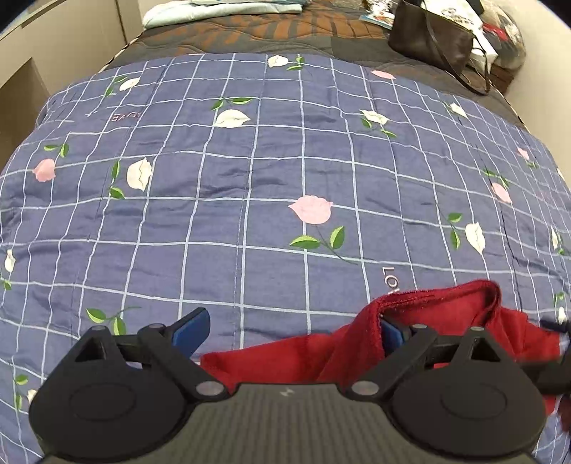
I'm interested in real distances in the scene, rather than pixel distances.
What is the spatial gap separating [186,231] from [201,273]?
5.9 cm

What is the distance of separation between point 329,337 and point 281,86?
0.422 m

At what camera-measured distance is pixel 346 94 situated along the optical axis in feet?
1.428

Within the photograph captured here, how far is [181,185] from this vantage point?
33.2 cm

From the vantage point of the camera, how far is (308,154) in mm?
366

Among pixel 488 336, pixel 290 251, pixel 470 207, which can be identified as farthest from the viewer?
pixel 470 207

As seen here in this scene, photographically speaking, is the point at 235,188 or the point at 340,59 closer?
the point at 235,188

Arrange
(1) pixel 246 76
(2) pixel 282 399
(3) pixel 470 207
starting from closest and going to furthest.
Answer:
1. (2) pixel 282 399
2. (3) pixel 470 207
3. (1) pixel 246 76

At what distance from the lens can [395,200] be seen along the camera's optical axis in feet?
1.154

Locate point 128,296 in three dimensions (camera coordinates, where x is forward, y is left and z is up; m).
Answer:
(0.269, 0.189, -0.057)

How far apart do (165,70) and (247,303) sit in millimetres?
512

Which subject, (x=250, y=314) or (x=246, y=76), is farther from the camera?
(x=246, y=76)

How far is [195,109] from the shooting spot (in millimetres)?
385

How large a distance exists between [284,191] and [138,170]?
0.714ft

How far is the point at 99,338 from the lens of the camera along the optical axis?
0.244ft

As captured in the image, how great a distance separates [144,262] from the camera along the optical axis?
11.41 inches

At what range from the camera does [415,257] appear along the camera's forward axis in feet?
1.069

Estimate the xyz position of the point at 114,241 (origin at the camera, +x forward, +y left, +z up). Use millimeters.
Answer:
(297, 230, 8)

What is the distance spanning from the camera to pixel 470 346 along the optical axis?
73 mm

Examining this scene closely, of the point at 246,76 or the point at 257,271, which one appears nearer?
the point at 257,271

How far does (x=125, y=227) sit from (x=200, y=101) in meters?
0.253

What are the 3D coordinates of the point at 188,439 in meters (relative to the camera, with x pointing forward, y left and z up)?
(0.041, 0.020, -0.039)

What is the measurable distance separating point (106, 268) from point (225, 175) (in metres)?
0.203
